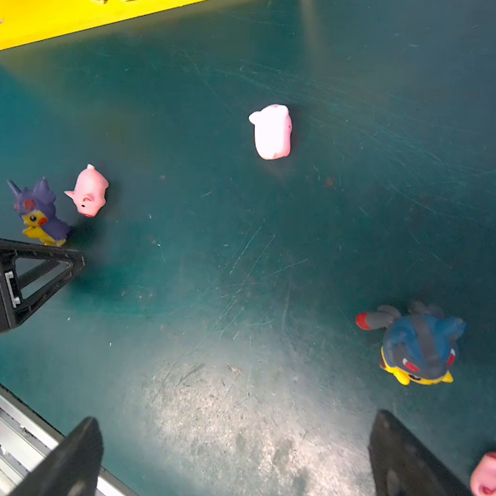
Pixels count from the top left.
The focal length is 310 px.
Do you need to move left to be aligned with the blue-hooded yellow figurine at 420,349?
no
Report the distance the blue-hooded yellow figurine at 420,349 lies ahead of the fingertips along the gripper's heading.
2.5 inches
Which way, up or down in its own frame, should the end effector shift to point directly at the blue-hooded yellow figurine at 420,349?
down
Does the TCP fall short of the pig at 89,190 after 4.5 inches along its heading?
yes
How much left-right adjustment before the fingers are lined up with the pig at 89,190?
left 5.5 inches
